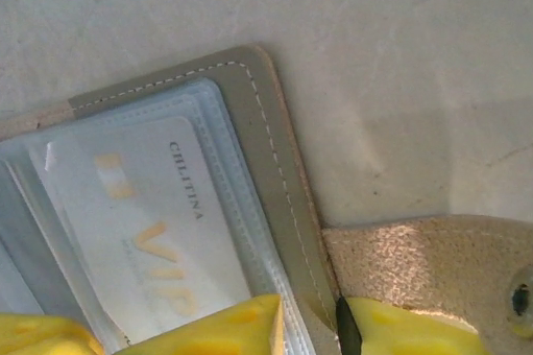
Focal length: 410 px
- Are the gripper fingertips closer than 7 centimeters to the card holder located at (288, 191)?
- yes
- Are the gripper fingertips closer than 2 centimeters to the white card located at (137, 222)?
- no
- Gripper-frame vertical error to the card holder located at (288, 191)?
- 3.0 centimeters up
